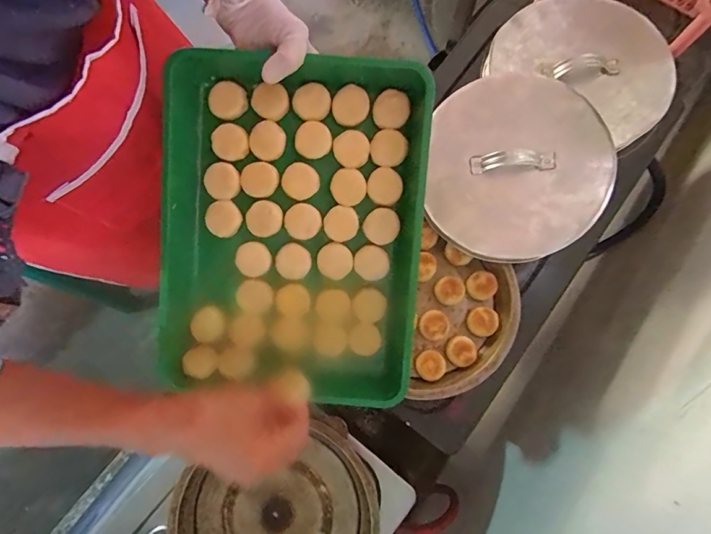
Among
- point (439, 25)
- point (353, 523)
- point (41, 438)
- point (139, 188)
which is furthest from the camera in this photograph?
point (439, 25)

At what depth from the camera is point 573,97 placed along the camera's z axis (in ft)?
1.847

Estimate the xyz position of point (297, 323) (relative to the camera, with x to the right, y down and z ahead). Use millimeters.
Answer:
(-67, 64, 467)

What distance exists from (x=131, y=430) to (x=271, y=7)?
398mm

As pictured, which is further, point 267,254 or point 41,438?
point 267,254

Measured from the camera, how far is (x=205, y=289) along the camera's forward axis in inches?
18.31

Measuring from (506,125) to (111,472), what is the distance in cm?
84.2

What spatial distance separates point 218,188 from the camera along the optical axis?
442mm

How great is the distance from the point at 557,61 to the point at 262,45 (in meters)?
0.452

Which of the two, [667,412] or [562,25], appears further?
[562,25]

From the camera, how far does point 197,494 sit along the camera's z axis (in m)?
0.550

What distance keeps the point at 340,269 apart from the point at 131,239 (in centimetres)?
30.6

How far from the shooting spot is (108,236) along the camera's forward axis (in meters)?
0.512

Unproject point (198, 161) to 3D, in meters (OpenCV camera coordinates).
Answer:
(-0.175, -0.117, 0.449)

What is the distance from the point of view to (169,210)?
0.427 metres

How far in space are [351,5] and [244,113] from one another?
4.015ft

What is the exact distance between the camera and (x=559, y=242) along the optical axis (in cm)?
53.9

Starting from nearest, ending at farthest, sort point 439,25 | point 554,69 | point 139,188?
1. point 139,188
2. point 554,69
3. point 439,25

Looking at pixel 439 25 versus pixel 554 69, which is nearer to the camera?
pixel 554 69

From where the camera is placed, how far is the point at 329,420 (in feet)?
1.773

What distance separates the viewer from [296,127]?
447 millimetres

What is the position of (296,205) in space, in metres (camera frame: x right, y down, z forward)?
(-0.067, -0.068, 0.455)

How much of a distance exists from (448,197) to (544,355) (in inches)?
19.87
